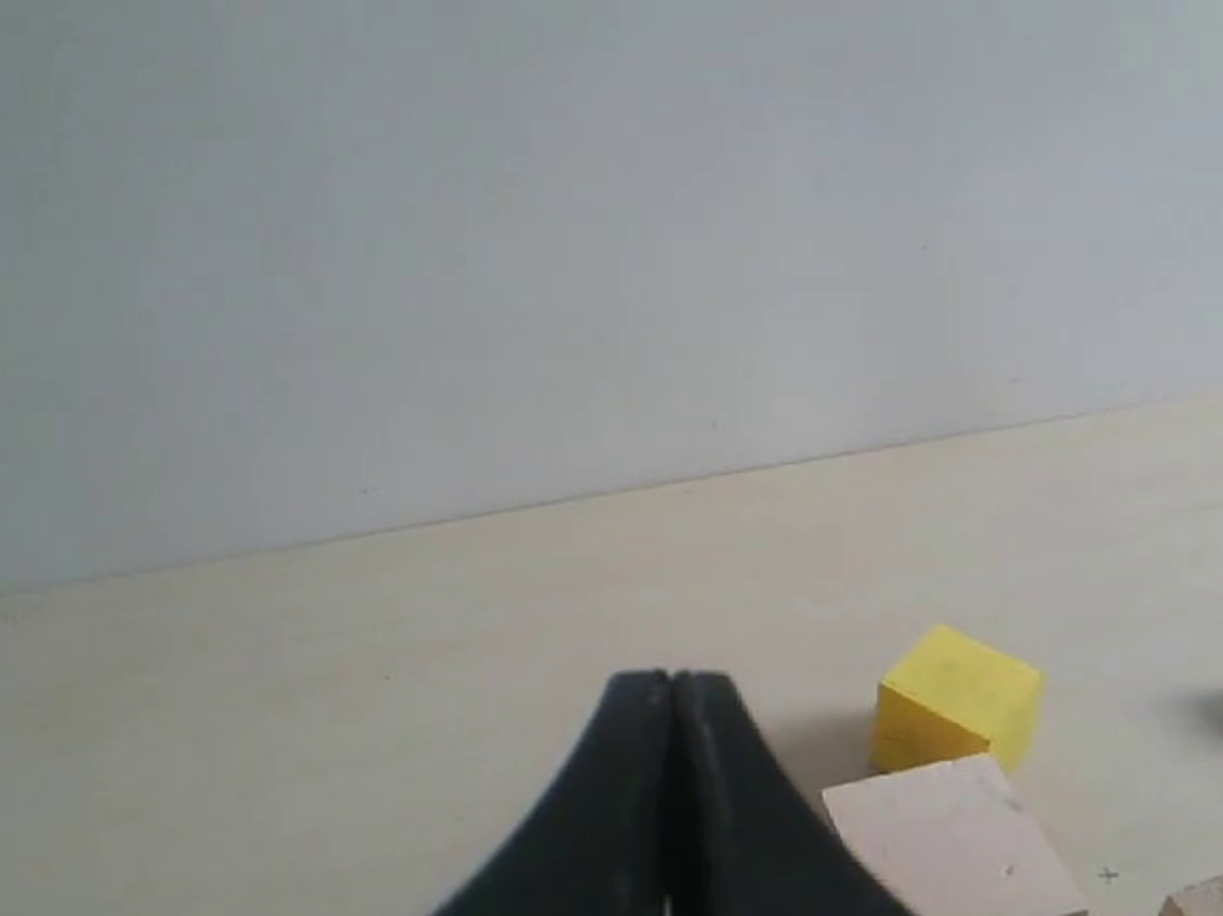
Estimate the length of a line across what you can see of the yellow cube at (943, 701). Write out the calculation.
Physical size ~ 7.9 cm
Edge pixels: (880, 694), (1036, 712)
Size in the image = sqrt((1036 - 880)**2 + (712 - 694)**2) = 157 px
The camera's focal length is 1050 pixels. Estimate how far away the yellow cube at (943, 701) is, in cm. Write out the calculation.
Distance = focal length * physical size / size in the image = 1050 * 7.9 / 157 = 52.8 cm
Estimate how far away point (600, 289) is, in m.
0.697
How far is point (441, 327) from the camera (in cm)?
68.2
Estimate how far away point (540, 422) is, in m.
0.738
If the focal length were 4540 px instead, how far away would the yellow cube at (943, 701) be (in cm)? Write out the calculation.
Distance = focal length * physical size / size in the image = 4540 * 7.9 / 157 = 228.4 cm
